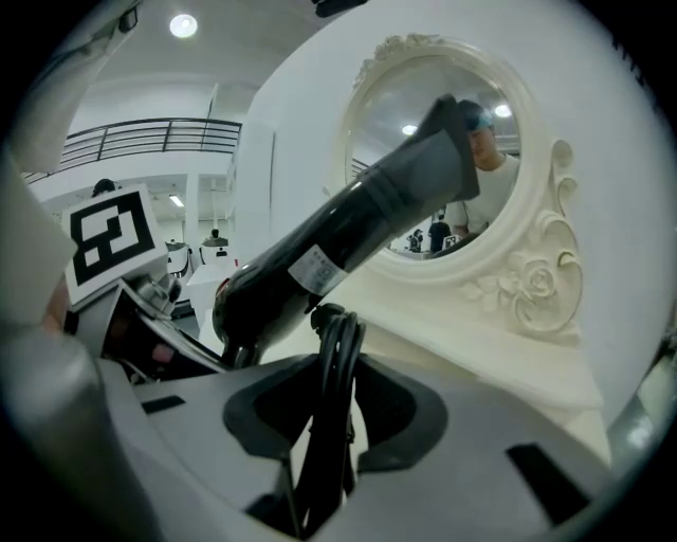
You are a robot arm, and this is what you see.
(1) Can you tell me which is farther away, the point at (345, 382) or the point at (346, 146)?
Solution: The more distant is the point at (346, 146).
(2) At what distance from the camera does the point at (274, 212) appear in centimetres?
Solution: About 99.0 cm from the camera.
(3) From the camera's point of view, is the point at (385, 273) more than 20 cm away?
Solution: Yep.
(4) Let me know the depth of the point at (464, 357). (Unit: centimetres)
Solution: It's 15.5 cm away.
(5) What is the distance between the camera and the point at (342, 384) in centimetres?
Solution: The point at (342, 384) sits about 8.7 cm away.
(6) What is the distance between the camera and the point at (386, 346) in centimetres?
Solution: That's 33.4 cm.
